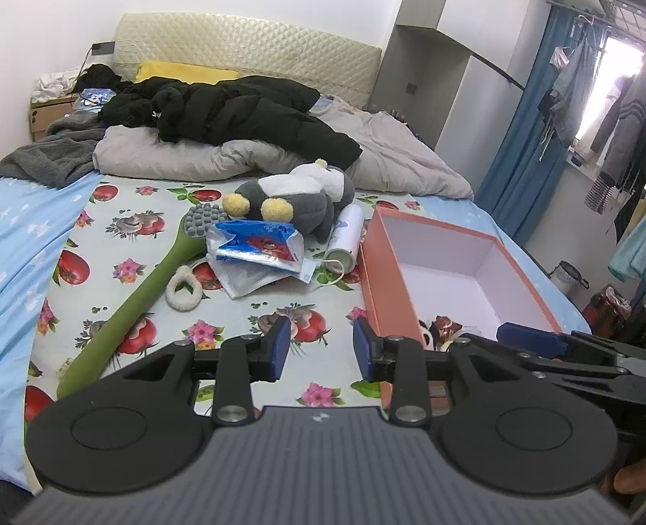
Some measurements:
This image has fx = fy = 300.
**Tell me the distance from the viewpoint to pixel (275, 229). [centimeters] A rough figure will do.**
47

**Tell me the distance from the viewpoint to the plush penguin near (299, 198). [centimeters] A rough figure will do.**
54

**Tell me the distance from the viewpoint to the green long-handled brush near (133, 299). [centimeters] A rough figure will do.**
36

